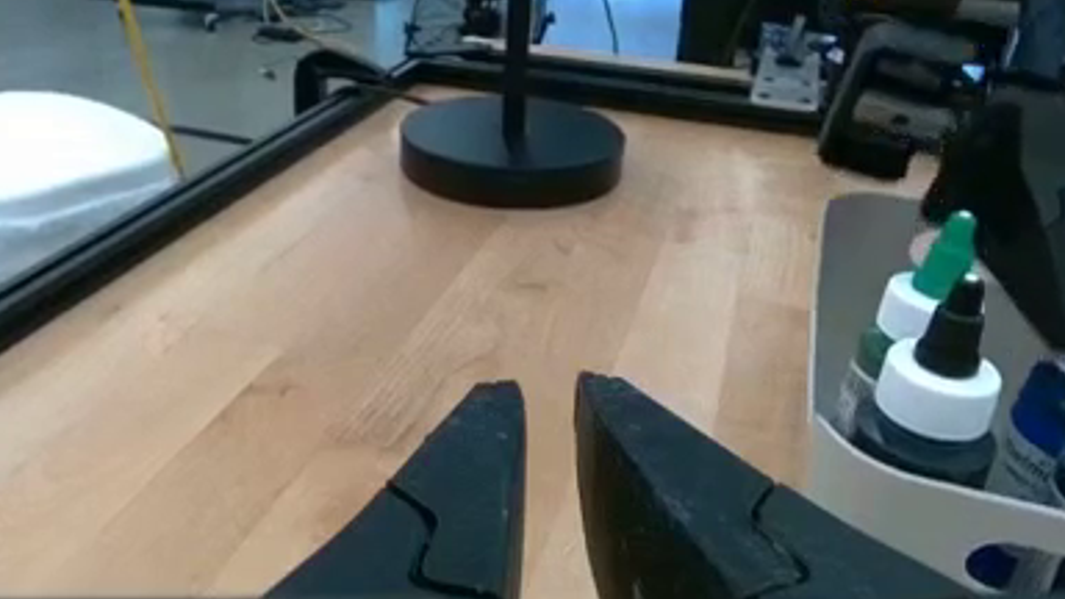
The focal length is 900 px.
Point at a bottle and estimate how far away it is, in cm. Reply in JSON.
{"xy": [924, 422], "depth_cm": 23.1}
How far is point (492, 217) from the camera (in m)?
0.55
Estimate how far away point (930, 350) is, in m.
0.23
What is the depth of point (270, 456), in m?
0.35
